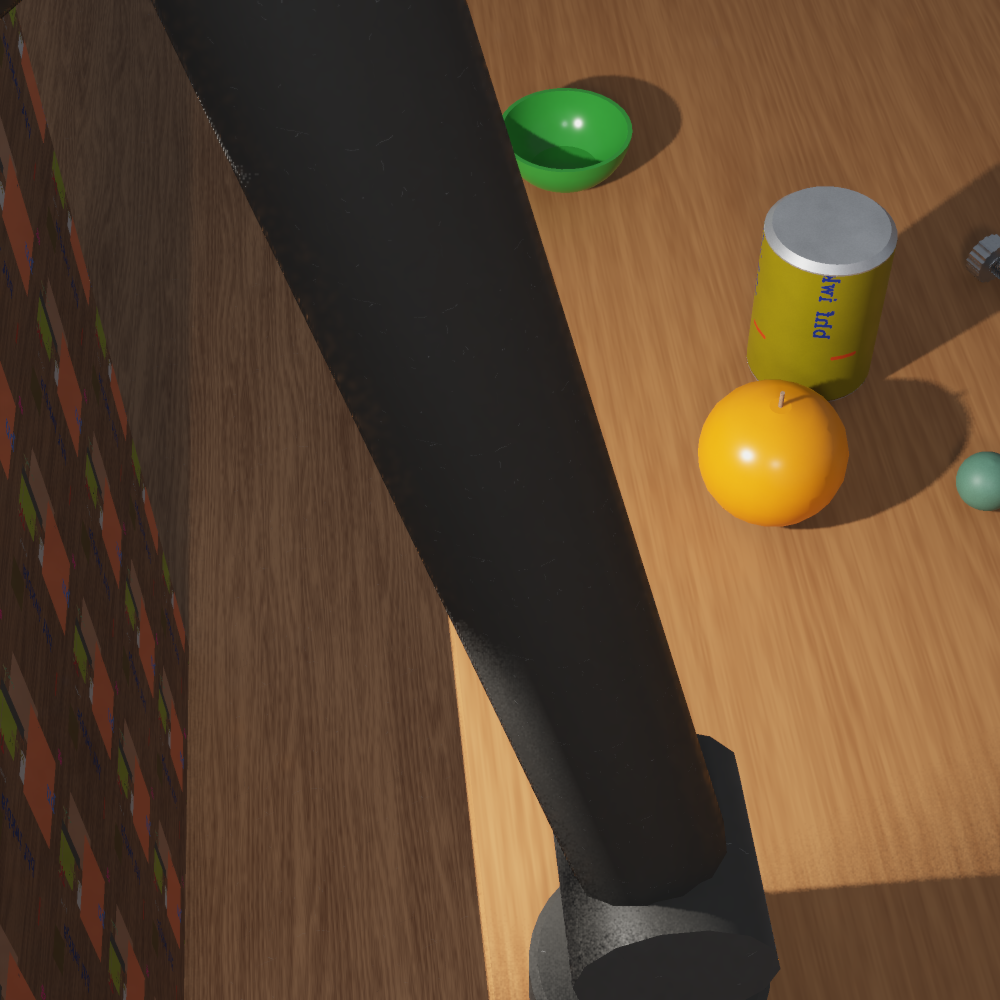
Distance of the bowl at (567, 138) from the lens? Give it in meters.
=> 1.160 m
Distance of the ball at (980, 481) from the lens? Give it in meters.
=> 0.931 m
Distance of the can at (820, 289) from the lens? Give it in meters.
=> 0.934 m
